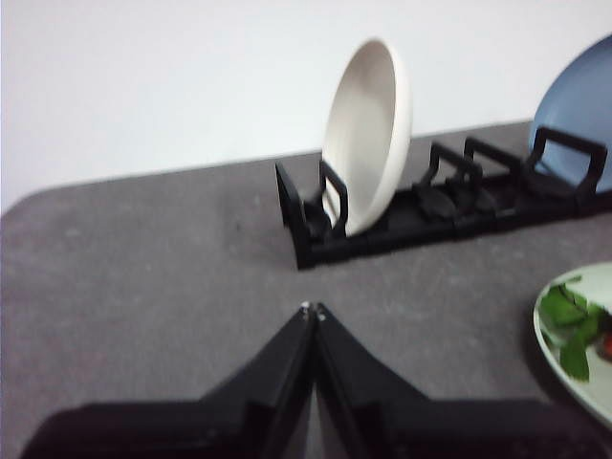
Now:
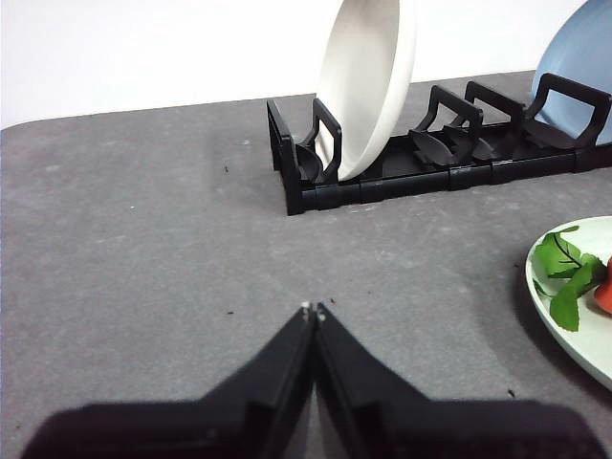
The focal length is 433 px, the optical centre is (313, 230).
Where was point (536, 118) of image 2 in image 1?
[536, 167]
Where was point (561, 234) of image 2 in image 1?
[566, 285]
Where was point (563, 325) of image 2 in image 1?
[574, 376]
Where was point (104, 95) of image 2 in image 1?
[122, 160]
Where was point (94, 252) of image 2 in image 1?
[112, 314]
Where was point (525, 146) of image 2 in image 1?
[526, 196]
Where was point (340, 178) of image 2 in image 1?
[348, 233]
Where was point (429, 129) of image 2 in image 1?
[432, 183]
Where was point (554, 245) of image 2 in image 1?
[559, 295]
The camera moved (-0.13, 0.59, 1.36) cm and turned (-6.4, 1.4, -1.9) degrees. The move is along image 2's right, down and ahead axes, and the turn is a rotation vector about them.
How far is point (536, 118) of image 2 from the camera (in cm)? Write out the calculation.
Same point in image 1: (536, 167)
Lens distortion: small
Corrected for the turn = (536, 167) rotated by (6.4, -1.4, 1.9) degrees = (530, 125)
Parallax in y = 125 - 118 = 7 px, too small to triangulate
Estimated depth ≈ 54.1 cm
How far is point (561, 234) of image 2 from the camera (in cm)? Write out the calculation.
Same point in image 1: (566, 285)
Lens distortion: small
Corrected for the turn = (566, 285) rotated by (6.4, -1.4, 1.9) degrees = (549, 244)
Parallax in x = 549 - 561 = -12 px
Pixels from centre = 549 - 313 = 236 px
Depth = (focal length × move right - pixels from centre × move ahead) / parallax = (433 × (-0.13) - 236 × 1.36) / (-12) = (-56.29 - 320.96) / (-12) = -377.25 / (-12) = 31.4 cm
